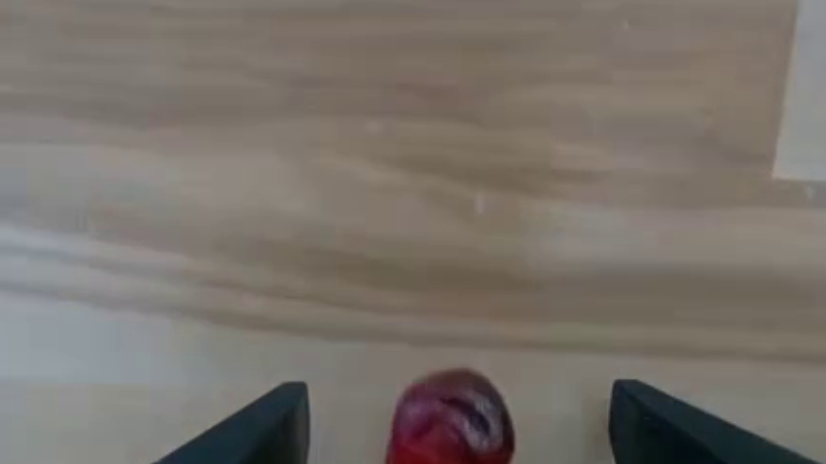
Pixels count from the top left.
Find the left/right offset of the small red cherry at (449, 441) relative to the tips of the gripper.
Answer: 0.3 cm to the left.
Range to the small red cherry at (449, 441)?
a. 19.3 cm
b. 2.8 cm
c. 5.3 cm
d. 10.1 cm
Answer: d.
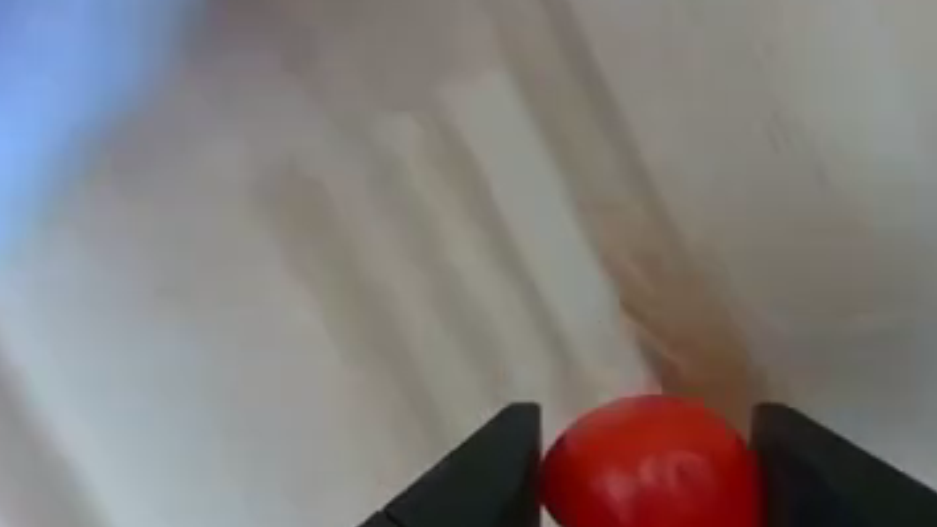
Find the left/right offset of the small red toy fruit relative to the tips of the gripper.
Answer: 0.3 cm to the left.
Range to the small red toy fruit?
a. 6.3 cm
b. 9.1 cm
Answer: b.
